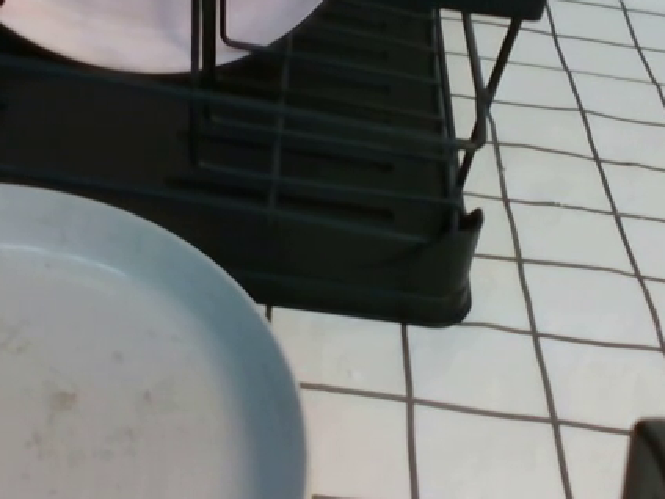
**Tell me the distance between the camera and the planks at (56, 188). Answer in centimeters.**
Can't see any planks

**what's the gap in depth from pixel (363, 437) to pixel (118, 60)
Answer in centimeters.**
9.4 cm

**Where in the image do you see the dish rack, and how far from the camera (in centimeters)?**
(336, 244), 29.7 cm

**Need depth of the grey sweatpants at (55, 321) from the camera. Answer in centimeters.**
Not in the image

